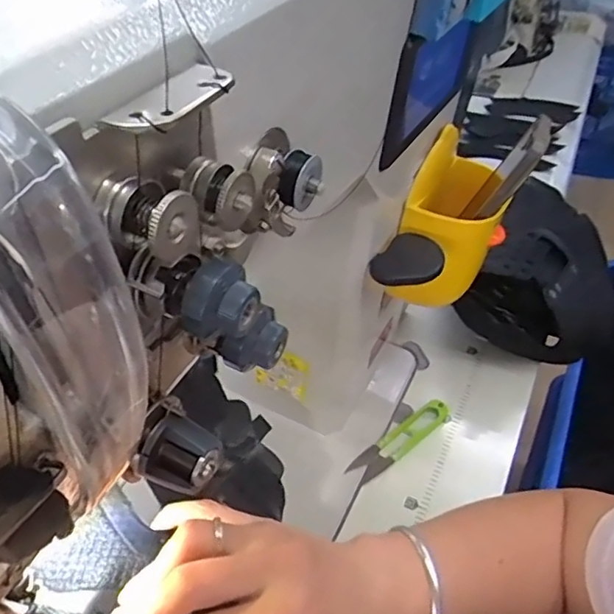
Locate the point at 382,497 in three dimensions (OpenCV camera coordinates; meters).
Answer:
(0.065, 0.164, 0.509)

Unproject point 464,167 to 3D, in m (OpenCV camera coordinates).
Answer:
(0.134, -0.119, 0.503)

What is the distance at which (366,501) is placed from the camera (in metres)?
0.506

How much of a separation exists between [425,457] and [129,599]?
32.7cm

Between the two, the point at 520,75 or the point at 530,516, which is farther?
the point at 520,75

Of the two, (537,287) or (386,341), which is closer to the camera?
(537,287)

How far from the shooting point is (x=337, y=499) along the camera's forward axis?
1.655 feet

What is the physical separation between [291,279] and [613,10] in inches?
65.73

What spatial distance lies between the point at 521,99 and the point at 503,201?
2.644 ft

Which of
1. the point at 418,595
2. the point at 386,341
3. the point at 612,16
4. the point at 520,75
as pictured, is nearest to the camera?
the point at 418,595

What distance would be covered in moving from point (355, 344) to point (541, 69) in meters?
1.008

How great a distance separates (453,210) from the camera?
0.538 metres

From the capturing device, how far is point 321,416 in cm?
53.5

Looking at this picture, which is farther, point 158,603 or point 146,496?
point 146,496

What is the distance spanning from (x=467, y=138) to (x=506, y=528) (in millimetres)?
779

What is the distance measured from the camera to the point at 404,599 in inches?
11.70

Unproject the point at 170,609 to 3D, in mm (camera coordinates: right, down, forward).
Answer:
(-59, 130, 254)

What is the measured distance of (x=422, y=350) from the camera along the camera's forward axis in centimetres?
63.1

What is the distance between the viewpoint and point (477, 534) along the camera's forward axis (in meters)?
0.365

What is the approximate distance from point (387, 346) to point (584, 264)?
235mm

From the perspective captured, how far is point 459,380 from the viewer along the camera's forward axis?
23.69 inches

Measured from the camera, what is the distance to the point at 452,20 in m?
0.296

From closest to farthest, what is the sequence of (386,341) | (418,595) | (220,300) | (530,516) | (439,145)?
(220,300)
(418,595)
(530,516)
(439,145)
(386,341)
